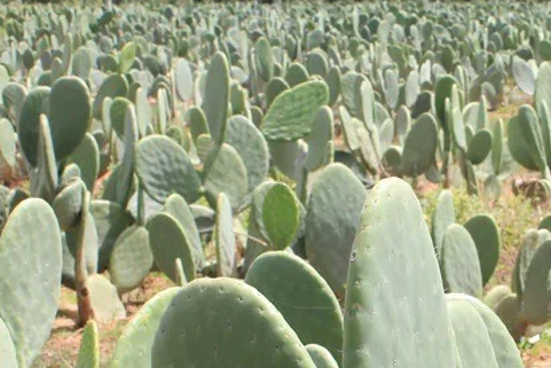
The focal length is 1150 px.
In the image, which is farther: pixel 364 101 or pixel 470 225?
pixel 364 101

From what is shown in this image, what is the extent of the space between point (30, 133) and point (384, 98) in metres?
3.33

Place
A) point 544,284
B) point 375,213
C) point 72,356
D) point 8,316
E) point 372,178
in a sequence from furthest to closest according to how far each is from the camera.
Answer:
point 372,178 > point 72,356 > point 544,284 > point 8,316 > point 375,213

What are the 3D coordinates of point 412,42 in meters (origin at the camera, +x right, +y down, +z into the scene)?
(1.62, -1.68, 13.60)

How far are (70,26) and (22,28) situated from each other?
60 cm

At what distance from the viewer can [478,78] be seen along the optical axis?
9.96m

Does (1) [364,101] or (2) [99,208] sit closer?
(2) [99,208]

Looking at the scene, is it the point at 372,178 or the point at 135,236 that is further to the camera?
the point at 372,178

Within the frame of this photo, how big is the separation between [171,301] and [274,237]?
2.57m

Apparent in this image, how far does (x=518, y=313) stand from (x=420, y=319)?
9.27 feet

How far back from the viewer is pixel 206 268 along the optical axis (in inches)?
185

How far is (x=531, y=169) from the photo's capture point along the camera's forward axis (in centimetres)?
654

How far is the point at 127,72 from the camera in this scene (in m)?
8.81

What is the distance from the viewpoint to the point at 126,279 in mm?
4771

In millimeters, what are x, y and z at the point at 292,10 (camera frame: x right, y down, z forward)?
(324, -3163, 21274)

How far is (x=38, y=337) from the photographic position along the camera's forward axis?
110 inches

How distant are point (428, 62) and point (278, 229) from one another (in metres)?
6.23

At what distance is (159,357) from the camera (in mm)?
1109

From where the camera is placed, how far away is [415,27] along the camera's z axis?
47.6 ft

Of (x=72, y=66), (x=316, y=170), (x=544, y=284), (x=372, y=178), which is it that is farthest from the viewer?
(x=72, y=66)

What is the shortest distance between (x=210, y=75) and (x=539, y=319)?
2.01 m

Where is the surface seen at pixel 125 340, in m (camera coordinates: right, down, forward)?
(-0.18, 0.19, 1.43)

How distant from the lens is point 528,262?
143 inches
